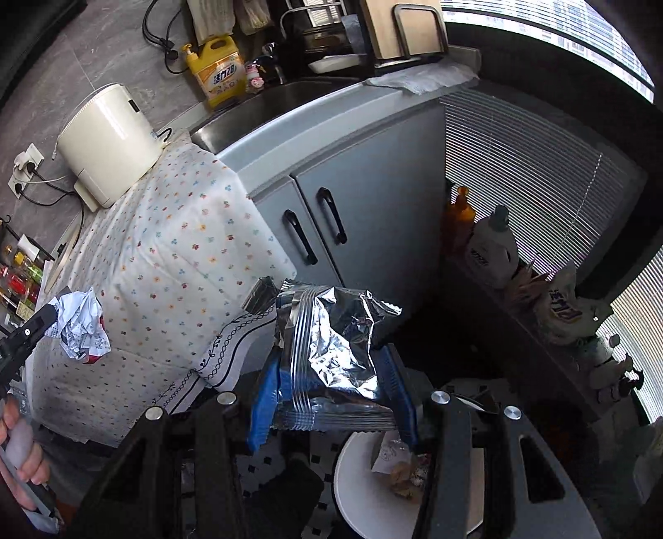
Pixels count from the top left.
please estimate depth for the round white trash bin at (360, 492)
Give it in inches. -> Roughly 12.3 in
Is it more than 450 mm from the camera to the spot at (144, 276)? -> No
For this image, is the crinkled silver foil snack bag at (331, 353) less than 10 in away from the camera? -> Yes
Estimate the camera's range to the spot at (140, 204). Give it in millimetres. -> Roughly 295 mm
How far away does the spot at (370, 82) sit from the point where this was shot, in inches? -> Roughly 12.6 in
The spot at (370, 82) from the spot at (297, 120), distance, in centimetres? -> Roughly 15.4 cm
